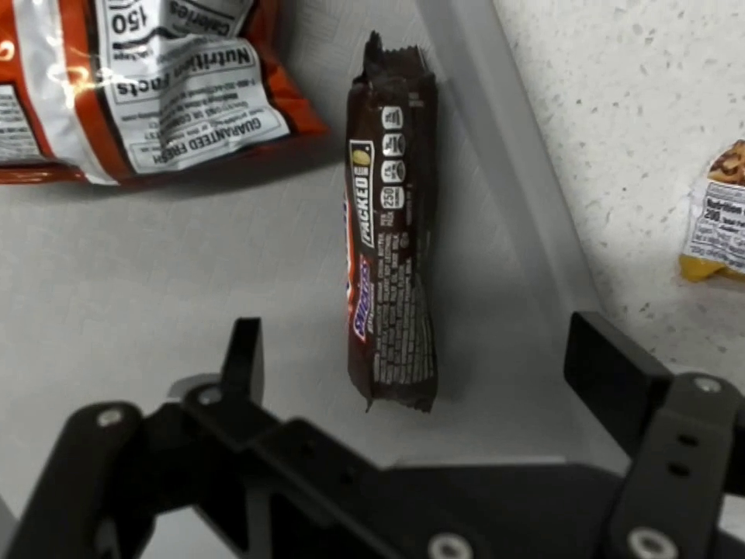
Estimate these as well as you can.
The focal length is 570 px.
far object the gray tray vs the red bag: gray tray
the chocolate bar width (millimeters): 32
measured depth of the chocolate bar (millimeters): 192
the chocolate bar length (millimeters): 128
